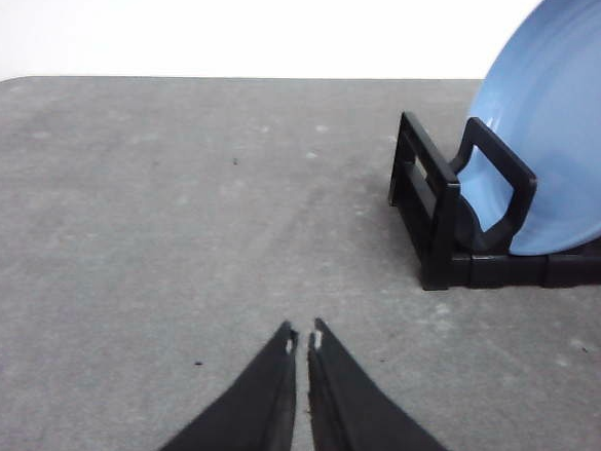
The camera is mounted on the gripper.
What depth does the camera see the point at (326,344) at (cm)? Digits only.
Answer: 11.1
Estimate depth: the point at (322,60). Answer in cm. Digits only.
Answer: 68.4
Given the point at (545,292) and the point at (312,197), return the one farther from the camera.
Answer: point at (312,197)
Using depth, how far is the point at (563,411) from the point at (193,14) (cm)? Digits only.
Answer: 62.8
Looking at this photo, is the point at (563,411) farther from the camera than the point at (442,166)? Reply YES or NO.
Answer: NO
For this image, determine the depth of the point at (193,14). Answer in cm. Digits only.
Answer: 64.6
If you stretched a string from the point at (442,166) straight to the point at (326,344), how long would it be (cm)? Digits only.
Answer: 20.2
